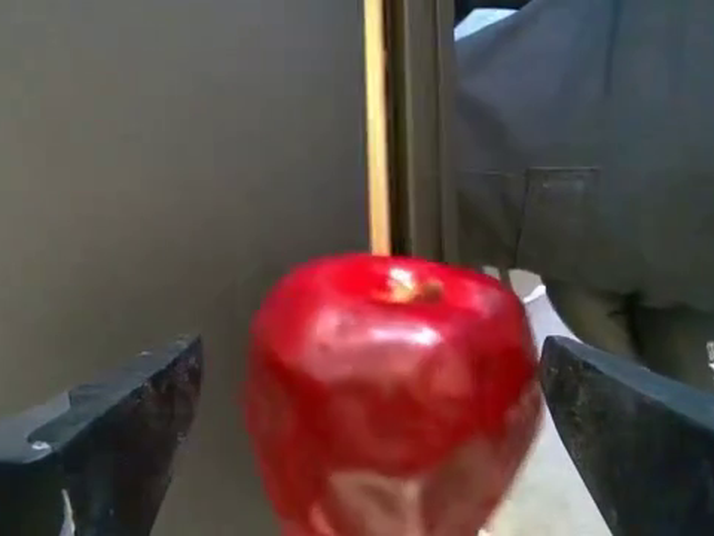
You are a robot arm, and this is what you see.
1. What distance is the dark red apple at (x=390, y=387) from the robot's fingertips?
19 millimeters.
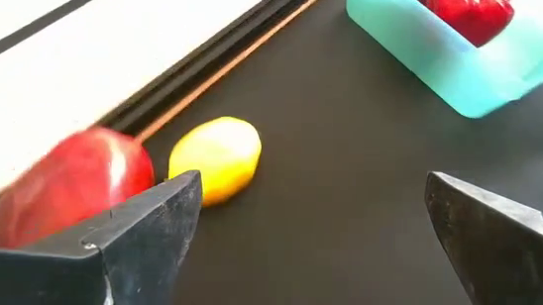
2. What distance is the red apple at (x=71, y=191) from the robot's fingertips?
127 millimeters.
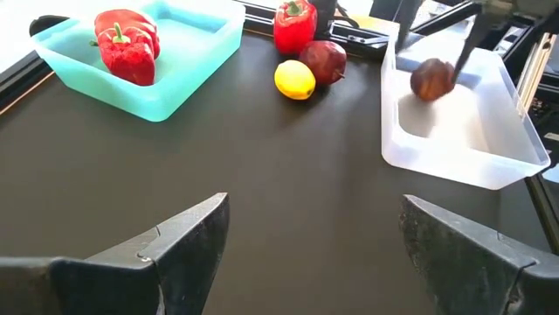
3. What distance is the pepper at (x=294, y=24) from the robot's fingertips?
436 millimeters.
